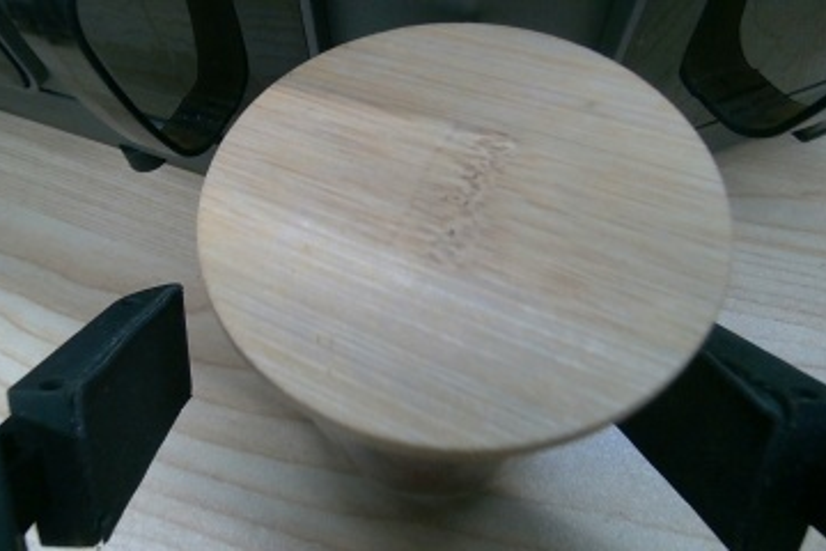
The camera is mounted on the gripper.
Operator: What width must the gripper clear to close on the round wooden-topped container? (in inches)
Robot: 2.5 inches
